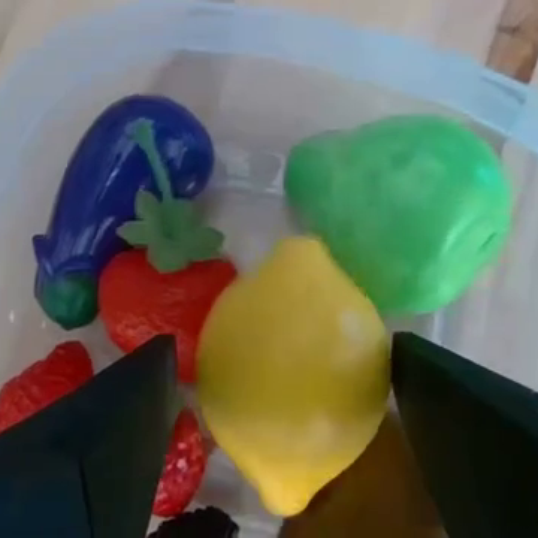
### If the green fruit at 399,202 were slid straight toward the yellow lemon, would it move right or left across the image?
Left

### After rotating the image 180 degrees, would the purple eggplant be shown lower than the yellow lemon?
Yes

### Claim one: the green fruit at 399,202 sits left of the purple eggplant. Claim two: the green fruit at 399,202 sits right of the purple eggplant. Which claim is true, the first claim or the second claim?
The second claim

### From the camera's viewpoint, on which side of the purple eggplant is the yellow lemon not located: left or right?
Left

